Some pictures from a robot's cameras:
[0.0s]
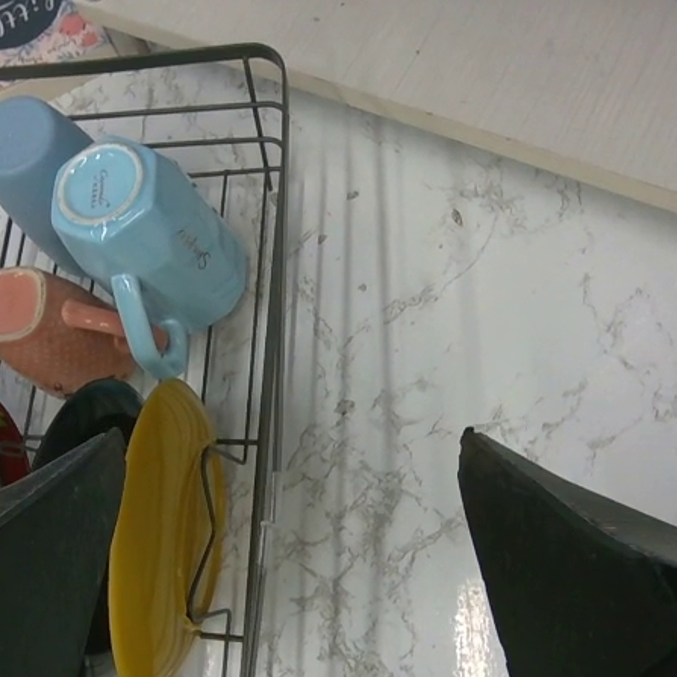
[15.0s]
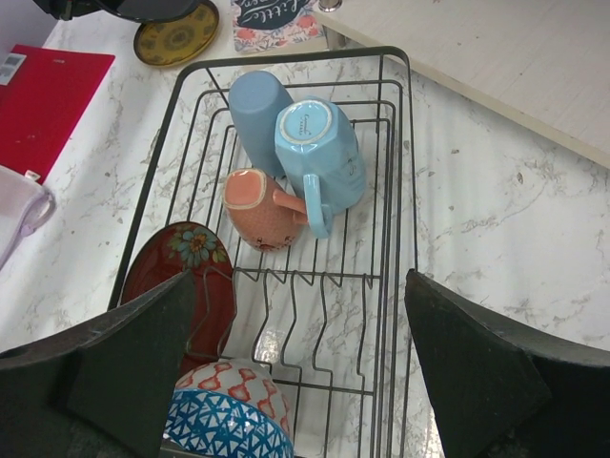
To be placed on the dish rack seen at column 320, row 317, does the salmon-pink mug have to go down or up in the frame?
down
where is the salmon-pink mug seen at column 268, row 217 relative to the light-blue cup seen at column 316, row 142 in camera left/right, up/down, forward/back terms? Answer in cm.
4.5 left, then 6.2 down, then 3.6 forward
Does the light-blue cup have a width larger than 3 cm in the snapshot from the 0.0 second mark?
yes
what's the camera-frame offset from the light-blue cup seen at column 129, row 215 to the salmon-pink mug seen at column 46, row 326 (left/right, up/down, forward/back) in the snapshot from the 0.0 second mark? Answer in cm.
5.0 left, then 5.2 down, then 2.3 forward
